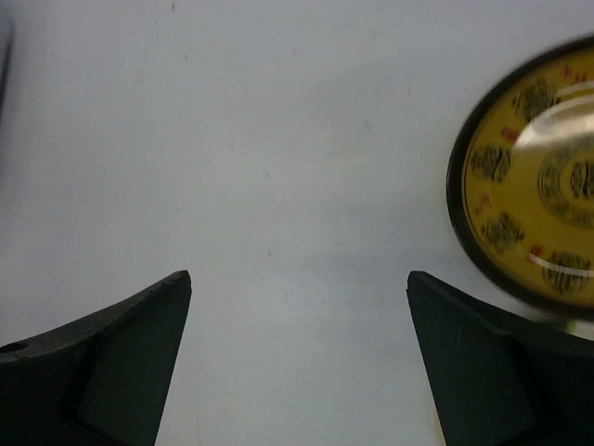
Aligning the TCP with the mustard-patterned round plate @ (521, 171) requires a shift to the right.
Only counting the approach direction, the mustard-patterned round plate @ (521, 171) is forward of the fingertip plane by 8.4 cm.
